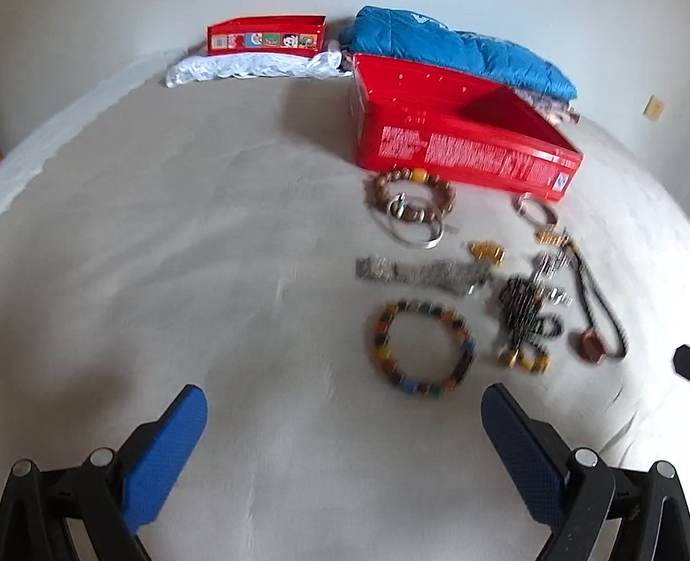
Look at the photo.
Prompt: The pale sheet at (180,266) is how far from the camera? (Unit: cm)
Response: Maybe 20.9 cm.

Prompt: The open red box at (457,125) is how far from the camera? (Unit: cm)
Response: Maybe 26.5 cm.

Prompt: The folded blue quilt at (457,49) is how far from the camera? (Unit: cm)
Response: Maybe 48.0 cm.

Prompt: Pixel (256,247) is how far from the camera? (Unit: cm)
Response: Maybe 22.8 cm.

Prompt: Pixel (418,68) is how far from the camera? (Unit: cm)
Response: Maybe 41.3 cm.

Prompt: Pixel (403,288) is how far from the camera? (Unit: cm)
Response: Maybe 22.0 cm.

